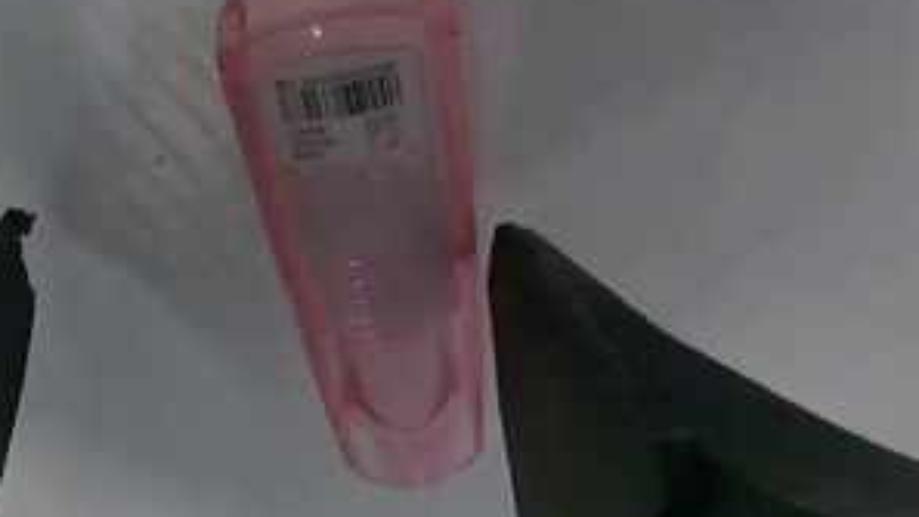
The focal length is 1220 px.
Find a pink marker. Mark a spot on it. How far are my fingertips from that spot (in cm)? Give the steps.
Where the fingertips would meet: at (254, 252), depth ≈ 14.9 cm
Pink marker: at (341, 51), depth ≈ 13.0 cm
Forward = object depth - fingertip depth = 13.0 - 14.9 = -1.9 cm
Right of the fingertips ≈ 1.0 cm
Down from the fingertips ≈ -2.4 cm
Distance = sqrt(forward^2 + right^2 + down^2) = sqrt((-1.9)^2 + 1.0^2 + (-2.4)^2) = 3.2 cm
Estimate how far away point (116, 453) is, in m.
0.186
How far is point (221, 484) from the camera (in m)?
0.191
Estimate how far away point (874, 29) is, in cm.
14.3
